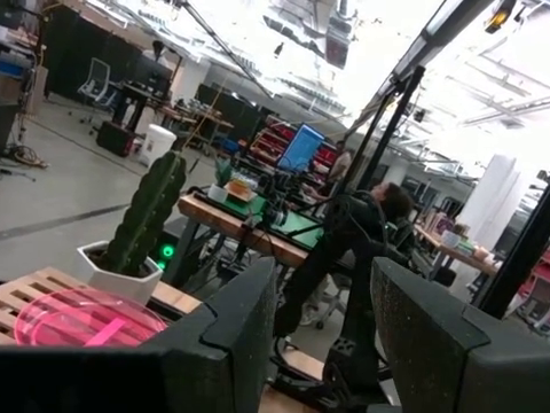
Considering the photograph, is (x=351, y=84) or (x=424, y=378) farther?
(x=351, y=84)

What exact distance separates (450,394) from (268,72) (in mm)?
5797

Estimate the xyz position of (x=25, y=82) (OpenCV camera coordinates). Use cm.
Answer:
(-260.8, -130.4, 400.4)

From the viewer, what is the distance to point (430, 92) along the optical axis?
5.117m

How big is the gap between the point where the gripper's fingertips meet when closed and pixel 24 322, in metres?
0.390

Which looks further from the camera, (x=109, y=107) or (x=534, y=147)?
(x=109, y=107)

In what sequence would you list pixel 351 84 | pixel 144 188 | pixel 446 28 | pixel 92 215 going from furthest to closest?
pixel 351 84 > pixel 92 215 > pixel 446 28 > pixel 144 188

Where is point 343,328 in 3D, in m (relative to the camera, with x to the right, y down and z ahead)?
(0.106, 0.188, 0.565)

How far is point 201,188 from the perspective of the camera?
2.167 metres

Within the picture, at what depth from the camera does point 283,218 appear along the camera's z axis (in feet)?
7.053

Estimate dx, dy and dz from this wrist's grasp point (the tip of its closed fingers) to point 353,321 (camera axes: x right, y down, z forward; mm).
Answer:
(103, 154, 444)

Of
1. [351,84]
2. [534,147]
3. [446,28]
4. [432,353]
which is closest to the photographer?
[432,353]

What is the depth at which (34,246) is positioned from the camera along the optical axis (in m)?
2.607

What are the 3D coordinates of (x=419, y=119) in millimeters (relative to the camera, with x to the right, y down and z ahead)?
(2096, -1250, 5250)

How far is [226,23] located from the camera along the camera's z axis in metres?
5.531

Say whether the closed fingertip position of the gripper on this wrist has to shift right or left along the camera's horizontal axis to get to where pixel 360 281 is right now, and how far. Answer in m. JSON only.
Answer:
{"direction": "right", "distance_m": 0.118}

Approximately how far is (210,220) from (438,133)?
14.491 feet

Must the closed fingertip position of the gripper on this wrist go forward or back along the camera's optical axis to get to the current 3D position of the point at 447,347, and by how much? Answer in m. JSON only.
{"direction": "back", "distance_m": 0.046}

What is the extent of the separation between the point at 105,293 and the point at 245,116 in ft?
17.594

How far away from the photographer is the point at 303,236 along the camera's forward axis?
2.059 meters

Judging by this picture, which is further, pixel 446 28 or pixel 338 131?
pixel 338 131

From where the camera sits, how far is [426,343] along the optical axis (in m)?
0.070

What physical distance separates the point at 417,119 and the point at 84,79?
5.018 m

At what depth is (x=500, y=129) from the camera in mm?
4842

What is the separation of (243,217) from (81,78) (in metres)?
4.967

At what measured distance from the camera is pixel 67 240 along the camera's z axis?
2844mm

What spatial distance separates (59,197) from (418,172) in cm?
454.6
